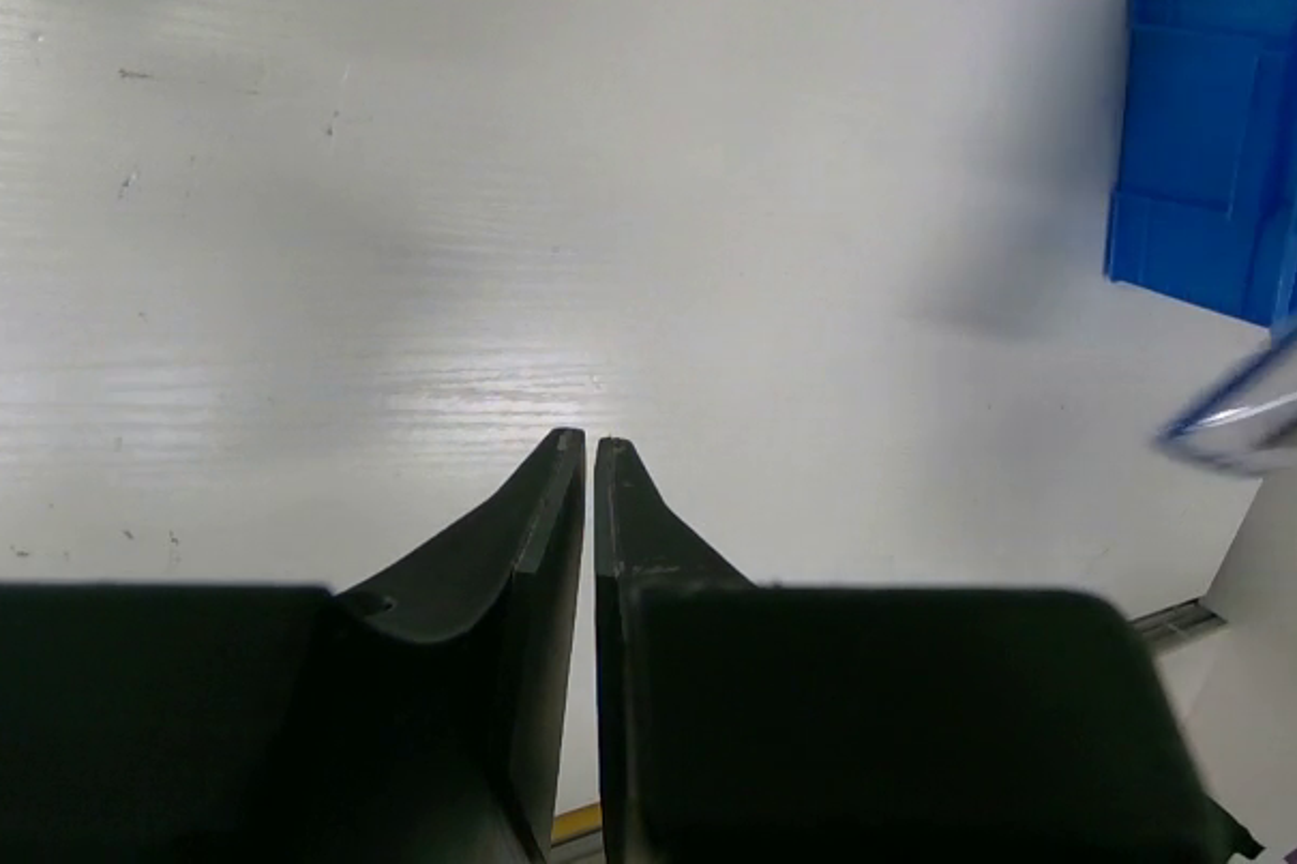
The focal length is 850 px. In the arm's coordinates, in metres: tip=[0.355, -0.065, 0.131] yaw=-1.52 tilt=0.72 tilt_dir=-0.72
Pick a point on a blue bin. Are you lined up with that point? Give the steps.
Blue bin: at (1208, 211)
Where the gripper would land, going straight down: (388, 278)
Error right in the picture ≈ 0.354 m
Error up in the picture ≈ -0.010 m, ignoring height (the point only appears above the landing spot because of the viewpoint)
Picture right, in the arm's axes = (cos(yaw), sin(yaw)) = (cos(-1.52), sin(-1.52)) = (0.051, -0.999)
Picture up, in the arm's axes = (-sin(yaw), cos(yaw)) = (0.999, 0.051)
Move = error right × picture right + error up × picture up = 0.354 × (0.051, -0.999) + (-0.010) × (0.999, 0.051) = (0.008, -0.354) m
Target = tip + move = (0.355, -0.065) + (0.008, -0.354) = (0.363, -0.419) m
Length of the move = √(0.008² + (-0.354)²) = 0.354 m
Lined up (within 0.02 m)? 0.354 ≥ 0.02, so no
